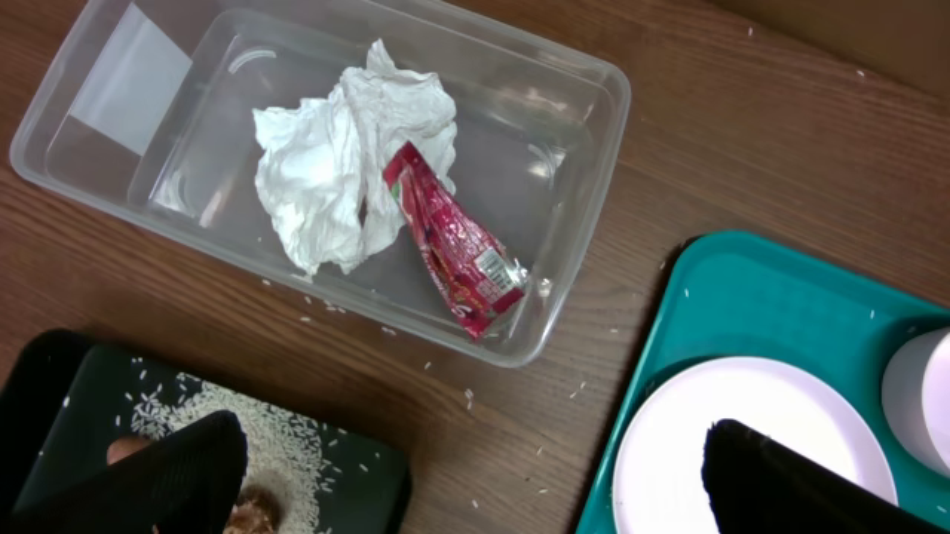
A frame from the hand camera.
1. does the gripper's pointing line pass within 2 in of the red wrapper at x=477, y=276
no
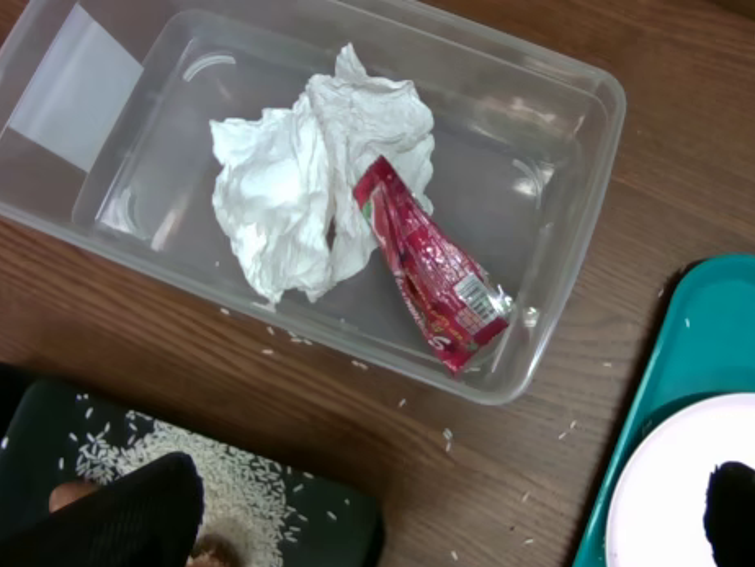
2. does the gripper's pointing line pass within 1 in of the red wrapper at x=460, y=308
no
